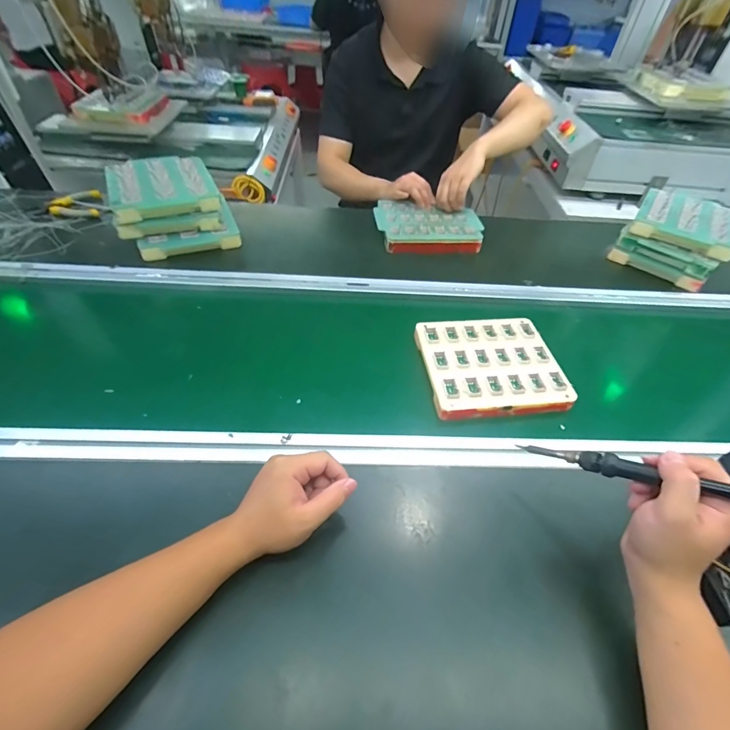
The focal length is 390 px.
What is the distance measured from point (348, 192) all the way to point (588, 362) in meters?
1.206

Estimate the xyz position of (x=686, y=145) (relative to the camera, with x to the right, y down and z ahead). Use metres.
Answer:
(0.771, -0.525, 0.913)

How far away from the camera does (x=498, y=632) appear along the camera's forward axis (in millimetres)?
415

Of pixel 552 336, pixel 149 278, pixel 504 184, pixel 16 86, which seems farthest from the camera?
pixel 552 336

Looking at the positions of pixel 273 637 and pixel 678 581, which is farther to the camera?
pixel 273 637

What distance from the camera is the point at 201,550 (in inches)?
13.12

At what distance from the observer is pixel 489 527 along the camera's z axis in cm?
45.5

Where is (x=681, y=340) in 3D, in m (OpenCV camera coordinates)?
(1.106, -0.085, 1.312)

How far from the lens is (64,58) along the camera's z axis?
0.935 m

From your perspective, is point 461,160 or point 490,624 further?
point 461,160

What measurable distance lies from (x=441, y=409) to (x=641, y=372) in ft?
4.426

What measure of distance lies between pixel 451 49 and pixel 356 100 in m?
0.253

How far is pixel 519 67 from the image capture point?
1.331 meters

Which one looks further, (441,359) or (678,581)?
(441,359)

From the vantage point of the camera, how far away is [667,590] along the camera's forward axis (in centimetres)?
30.2

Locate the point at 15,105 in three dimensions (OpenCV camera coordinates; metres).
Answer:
(-0.809, -0.600, 0.935)

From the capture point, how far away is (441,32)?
0.867m

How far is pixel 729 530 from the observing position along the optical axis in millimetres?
294

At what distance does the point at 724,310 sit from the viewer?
0.745 meters

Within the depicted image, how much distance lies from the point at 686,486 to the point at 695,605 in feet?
0.307

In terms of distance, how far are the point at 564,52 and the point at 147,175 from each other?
1.277 metres

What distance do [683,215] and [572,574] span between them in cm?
74.5

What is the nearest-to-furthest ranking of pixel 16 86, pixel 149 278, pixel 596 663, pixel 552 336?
1. pixel 596 663
2. pixel 149 278
3. pixel 16 86
4. pixel 552 336
